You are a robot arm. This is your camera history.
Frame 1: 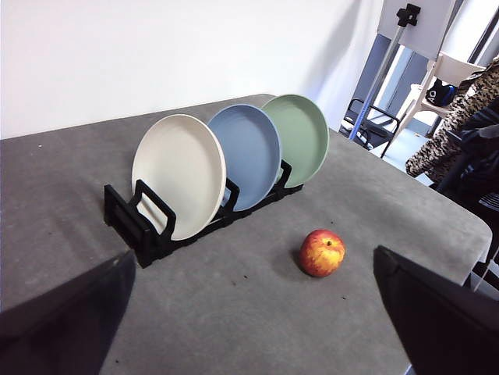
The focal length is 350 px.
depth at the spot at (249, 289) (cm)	55
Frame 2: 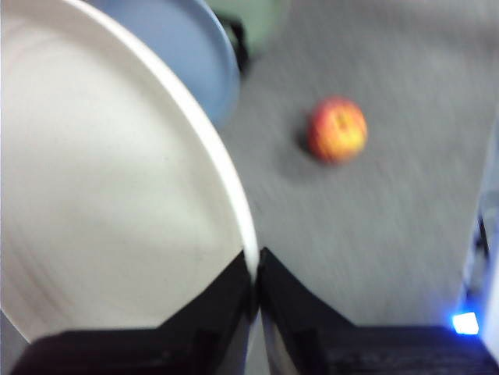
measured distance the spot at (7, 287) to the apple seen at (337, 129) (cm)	36
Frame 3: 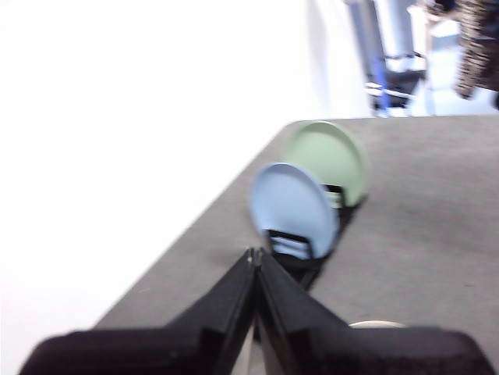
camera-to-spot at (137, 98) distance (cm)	81
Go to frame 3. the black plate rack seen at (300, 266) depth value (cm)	67
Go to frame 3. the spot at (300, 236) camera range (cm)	66
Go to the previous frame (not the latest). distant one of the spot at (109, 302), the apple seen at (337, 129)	apple seen at (337, 129)
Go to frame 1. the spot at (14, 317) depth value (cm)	7
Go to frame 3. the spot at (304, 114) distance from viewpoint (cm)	135
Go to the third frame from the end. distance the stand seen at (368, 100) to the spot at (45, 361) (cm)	148
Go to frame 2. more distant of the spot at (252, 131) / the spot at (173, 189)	spot at (252, 131)
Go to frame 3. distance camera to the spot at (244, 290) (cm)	10
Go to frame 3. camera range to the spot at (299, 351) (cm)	6
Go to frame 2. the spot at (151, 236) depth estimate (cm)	17
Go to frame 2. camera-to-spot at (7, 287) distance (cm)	20
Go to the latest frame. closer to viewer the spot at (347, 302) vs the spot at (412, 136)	spot at (347, 302)
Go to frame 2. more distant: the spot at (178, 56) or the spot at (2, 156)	spot at (178, 56)
